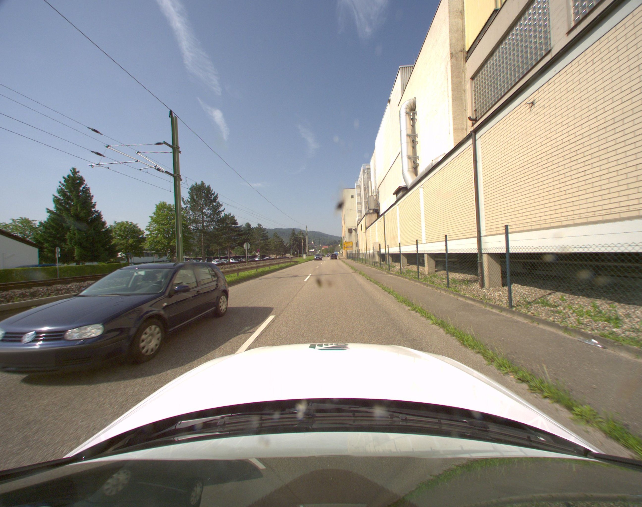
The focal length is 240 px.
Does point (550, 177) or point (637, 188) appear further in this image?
point (550, 177)

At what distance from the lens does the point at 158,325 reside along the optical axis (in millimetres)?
3989

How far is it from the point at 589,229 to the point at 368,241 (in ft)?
104

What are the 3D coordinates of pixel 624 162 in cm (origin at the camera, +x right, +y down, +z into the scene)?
(463, -138, 371)

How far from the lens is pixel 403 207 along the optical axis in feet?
52.6

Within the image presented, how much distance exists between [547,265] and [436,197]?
4664mm

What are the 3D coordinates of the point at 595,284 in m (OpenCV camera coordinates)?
(7.06, 0.83, 6.27)

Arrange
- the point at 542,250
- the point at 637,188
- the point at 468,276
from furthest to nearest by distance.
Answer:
the point at 468,276, the point at 542,250, the point at 637,188

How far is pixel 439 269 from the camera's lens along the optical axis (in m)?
11.4

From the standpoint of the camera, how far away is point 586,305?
16.1ft

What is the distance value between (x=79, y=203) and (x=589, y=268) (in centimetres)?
4685

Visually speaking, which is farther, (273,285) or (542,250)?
(273,285)

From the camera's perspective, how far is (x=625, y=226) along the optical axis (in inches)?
147

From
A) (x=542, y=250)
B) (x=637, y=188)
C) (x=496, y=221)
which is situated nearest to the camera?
(x=637, y=188)

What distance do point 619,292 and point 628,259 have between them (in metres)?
0.80

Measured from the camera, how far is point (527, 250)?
5723 mm

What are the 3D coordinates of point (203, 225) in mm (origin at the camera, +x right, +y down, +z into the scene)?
(-24582, -5345, 48259)

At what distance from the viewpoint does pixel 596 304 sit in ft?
15.9

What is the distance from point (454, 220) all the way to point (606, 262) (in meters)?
4.09

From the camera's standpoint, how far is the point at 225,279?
6395mm

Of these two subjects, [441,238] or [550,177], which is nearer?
[550,177]

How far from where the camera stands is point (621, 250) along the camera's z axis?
3.79m

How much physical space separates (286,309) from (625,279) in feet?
28.2
